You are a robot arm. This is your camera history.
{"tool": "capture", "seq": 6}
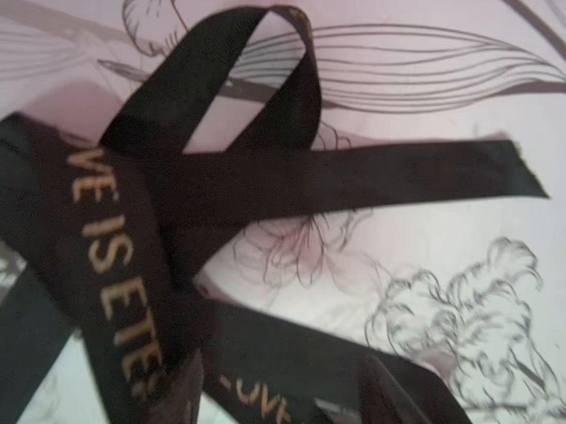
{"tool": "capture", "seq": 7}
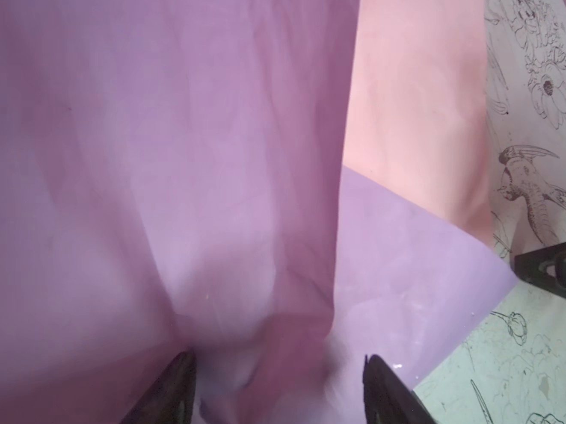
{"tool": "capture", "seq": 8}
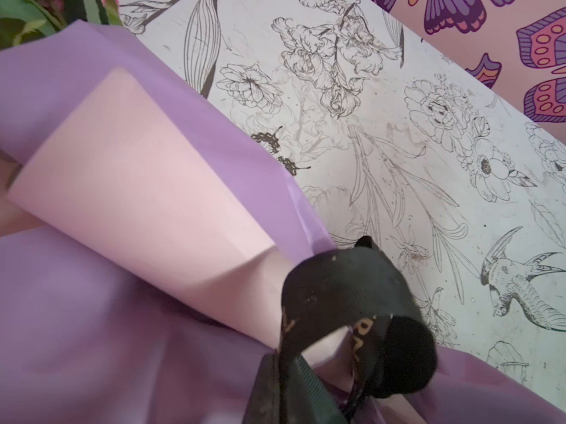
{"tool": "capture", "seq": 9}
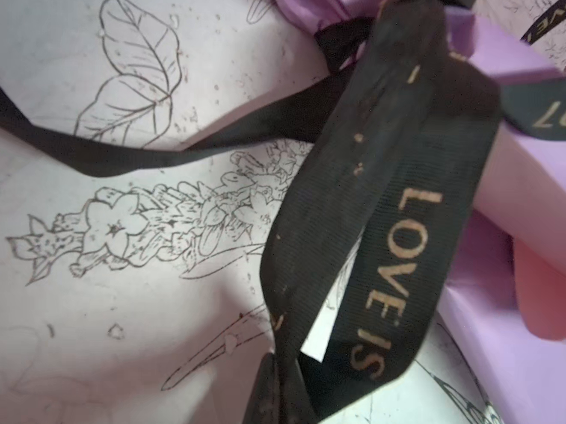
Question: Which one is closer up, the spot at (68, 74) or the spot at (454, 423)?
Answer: The spot at (68, 74)

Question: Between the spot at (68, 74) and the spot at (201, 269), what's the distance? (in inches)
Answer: 3.1 inches

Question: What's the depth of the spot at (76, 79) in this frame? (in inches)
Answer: 3.9 inches

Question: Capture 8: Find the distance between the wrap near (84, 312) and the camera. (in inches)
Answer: 4.5 inches

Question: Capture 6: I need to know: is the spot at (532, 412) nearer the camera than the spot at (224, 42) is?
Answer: No

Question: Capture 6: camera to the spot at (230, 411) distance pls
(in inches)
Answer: 4.3 inches

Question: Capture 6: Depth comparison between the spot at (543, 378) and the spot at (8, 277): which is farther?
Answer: The spot at (543, 378)

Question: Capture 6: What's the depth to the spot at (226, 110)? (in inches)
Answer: 4.1 inches

